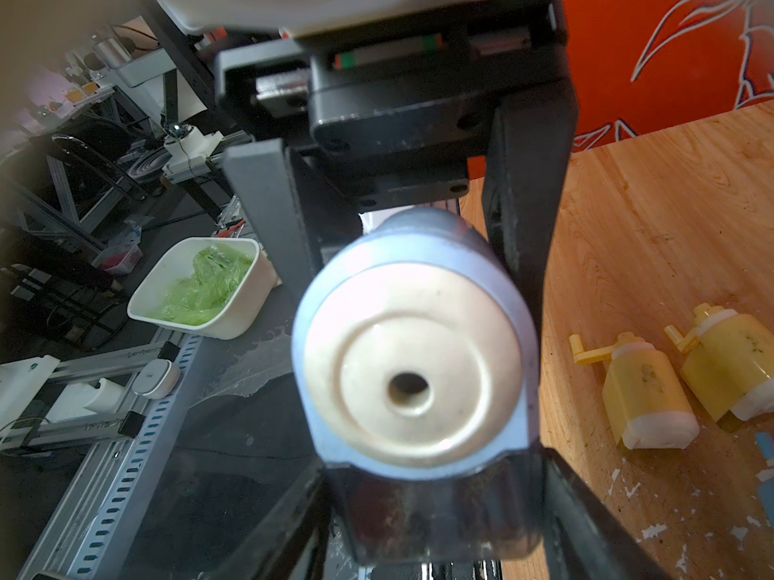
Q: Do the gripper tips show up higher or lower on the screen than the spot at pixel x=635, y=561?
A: higher
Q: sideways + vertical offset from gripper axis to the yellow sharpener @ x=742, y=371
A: right: 24 cm / down: 8 cm
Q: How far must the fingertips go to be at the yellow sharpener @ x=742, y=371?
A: about 29 cm
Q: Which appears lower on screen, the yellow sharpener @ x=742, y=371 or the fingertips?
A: the fingertips
